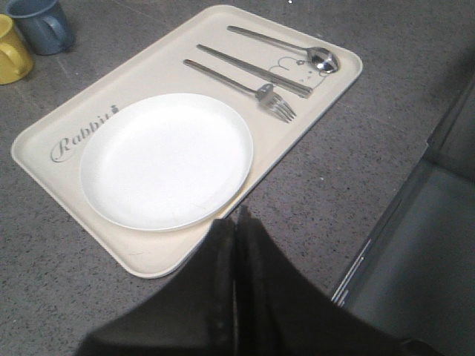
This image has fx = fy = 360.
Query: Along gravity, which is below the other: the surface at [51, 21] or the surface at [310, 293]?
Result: surface at [51, 21]
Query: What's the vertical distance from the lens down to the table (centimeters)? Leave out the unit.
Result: 31
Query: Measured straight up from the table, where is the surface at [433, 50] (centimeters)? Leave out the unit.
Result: 0
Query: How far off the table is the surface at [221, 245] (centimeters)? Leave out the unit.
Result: 22
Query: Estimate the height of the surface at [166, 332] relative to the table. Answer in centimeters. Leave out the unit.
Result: 25
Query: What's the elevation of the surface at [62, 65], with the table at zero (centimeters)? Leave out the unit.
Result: 0
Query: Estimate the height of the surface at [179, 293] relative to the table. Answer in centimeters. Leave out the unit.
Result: 24
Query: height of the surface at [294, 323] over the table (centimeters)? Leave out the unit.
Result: 25
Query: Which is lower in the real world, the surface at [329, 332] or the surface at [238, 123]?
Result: surface at [238, 123]
